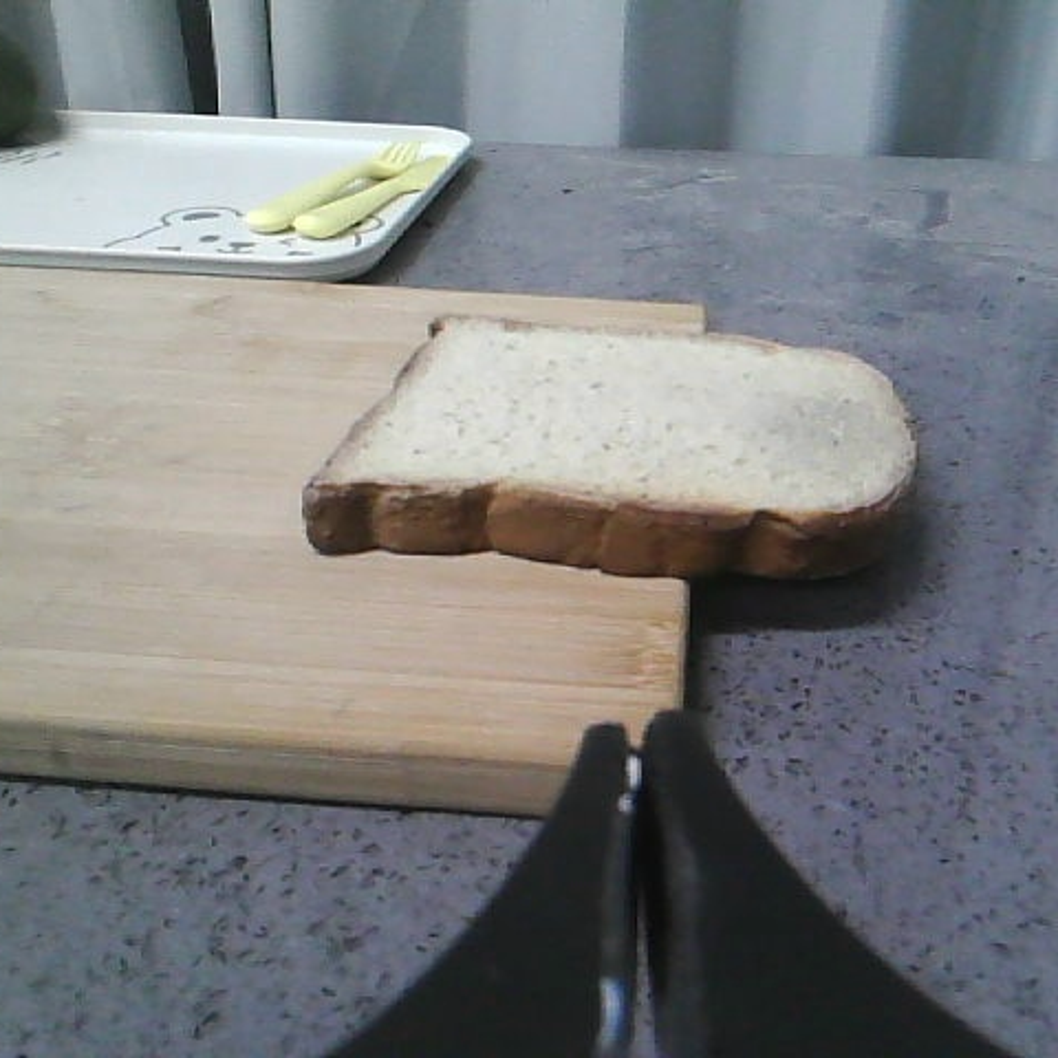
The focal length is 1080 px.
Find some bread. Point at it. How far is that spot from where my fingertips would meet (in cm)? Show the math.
Where the fingertips would meet: at (657, 801), depth ≈ 11.7 cm
Bread: at (640, 452), depth ≈ 26.3 cm
Ahead = object depth - fingertip depth = 26.3 - 11.7 = 14.6 cm
Right of the fingertips ≈ 0.0 cm
Down from the fingertips ≈ -4.4 cm
Total distance = sqrt(ahead^2 + right^2 + down^2) = sqrt(14.6^2 + 0.0^2 + (-4.4)^2) = 15.2 cm
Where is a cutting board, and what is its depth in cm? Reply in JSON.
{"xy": [139, 618], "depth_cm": 22.8}
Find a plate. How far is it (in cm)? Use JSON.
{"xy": [144, 192], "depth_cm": 55.9}
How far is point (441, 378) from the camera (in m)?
0.30
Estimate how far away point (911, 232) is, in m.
0.55
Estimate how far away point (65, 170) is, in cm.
58.7
